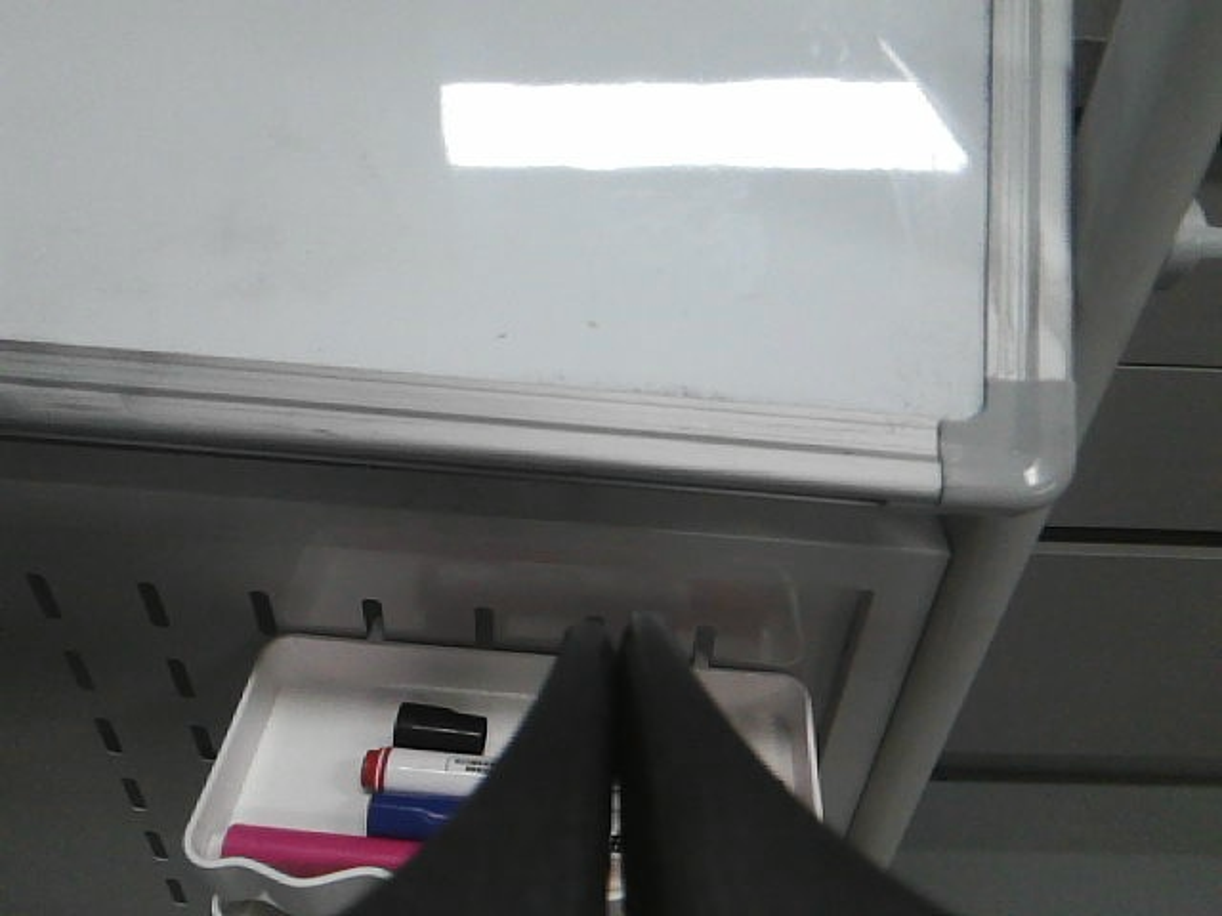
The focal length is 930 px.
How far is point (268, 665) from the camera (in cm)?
33.8
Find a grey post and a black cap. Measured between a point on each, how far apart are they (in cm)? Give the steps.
Grey post: pixel (955, 689), depth ≈ 32.2 cm
Black cap: pixel (442, 726), depth ≈ 33.5 cm
Offset across the image ≈ 17.9 cm
Depth offset = 33.5 − 32.2 = 1.3 cm
Straight-line distance = √(offset across the image² + depth offset²) = √(17.9² + 1.3²) = 17.9 cm
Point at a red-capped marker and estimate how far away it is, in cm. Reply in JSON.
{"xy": [424, 770], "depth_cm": 32.3}
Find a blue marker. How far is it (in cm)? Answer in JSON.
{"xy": [411, 815], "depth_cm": 30.9}
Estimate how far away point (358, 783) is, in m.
0.326
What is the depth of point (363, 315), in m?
0.229
